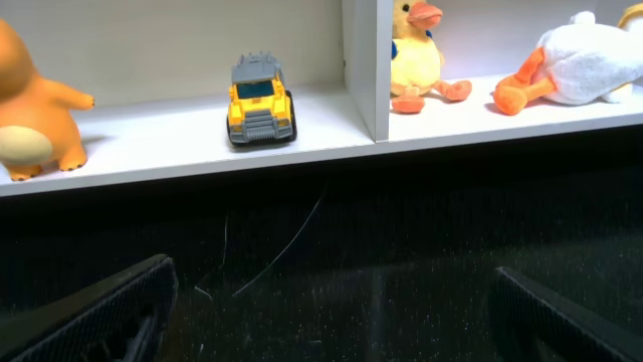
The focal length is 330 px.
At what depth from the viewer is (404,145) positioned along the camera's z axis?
11.76 inches

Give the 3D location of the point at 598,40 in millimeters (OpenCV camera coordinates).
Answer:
(258, -128, 293)

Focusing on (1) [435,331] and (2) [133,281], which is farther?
(1) [435,331]

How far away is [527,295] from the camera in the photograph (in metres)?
0.080

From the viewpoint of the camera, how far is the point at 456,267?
0.284 meters

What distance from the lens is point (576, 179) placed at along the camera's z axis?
0.375m

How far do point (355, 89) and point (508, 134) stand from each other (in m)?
0.161

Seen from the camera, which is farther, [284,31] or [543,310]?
[284,31]

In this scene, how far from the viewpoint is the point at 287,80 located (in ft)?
1.484

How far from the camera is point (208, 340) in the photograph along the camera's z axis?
249 millimetres

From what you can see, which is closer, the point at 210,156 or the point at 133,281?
the point at 133,281

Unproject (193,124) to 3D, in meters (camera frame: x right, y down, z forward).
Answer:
(-0.138, -0.066, 0.370)

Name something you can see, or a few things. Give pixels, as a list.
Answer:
- dividers (364, 69)

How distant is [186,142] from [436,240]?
26.8cm

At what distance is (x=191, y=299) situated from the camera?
0.927 feet

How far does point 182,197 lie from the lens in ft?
1.370

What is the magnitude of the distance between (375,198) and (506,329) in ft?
0.962

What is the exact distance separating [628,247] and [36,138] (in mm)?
520
